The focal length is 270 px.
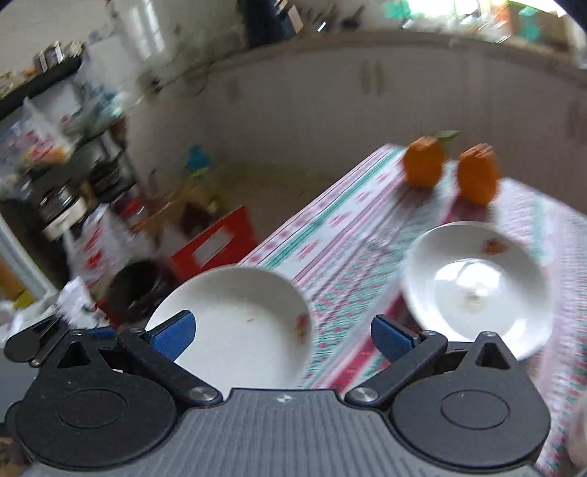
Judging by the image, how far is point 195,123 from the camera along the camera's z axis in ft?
5.262

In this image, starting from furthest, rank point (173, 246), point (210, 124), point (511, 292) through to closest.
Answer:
point (210, 124), point (173, 246), point (511, 292)

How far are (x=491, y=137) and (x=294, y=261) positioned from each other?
92.6cm

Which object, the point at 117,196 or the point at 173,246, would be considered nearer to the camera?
the point at 173,246

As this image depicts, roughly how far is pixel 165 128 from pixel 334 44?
44.43 inches

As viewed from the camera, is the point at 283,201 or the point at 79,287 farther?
the point at 283,201

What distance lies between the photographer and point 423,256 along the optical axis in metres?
0.276

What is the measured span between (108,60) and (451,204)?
1.772 m

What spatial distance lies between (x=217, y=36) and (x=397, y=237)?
5.305 feet

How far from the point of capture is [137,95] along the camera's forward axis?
1258 mm

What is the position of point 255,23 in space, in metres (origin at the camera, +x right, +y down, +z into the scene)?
(-0.141, -1.109, 0.974)

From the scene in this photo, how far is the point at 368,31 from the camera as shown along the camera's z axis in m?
0.721

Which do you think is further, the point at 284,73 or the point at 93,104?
the point at 284,73

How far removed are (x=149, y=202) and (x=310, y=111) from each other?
92.0cm

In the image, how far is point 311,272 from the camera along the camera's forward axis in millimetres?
324

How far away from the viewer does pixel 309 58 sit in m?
0.966

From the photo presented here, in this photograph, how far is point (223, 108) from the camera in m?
1.499

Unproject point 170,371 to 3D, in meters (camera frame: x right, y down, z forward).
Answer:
(-0.031, 0.032, 0.065)

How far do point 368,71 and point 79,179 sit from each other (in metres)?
1.489

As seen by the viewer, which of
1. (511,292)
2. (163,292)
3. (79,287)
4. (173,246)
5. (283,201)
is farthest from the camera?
(283,201)

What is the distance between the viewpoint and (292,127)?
1311 millimetres

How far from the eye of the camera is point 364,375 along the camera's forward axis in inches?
8.65

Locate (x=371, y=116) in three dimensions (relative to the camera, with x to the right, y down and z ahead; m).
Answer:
(0.364, -0.567, 1.000)
